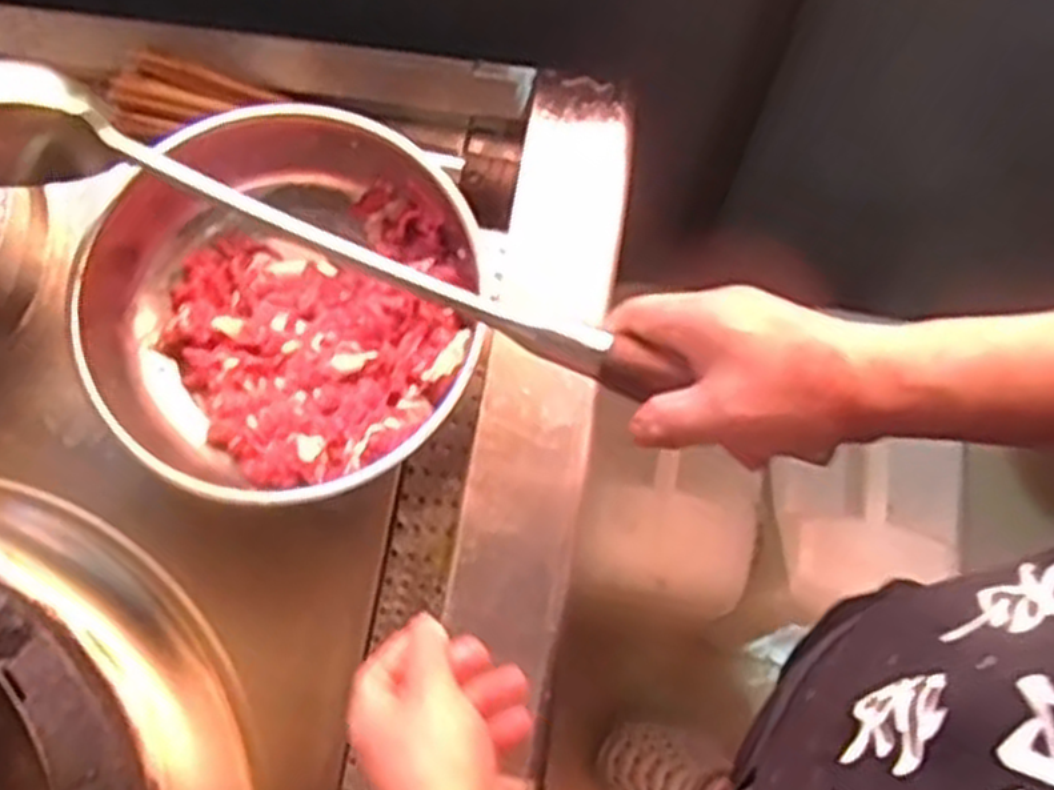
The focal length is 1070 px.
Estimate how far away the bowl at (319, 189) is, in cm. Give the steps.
Edges: (68, 327), (485, 327)
Physical size ≈ 30.0 cm
Size in the image = 485 - 68 = 417 px
Distance = focal length × physical size / size in the image = 1070 × 30.0 / 417 = 77.0 cm
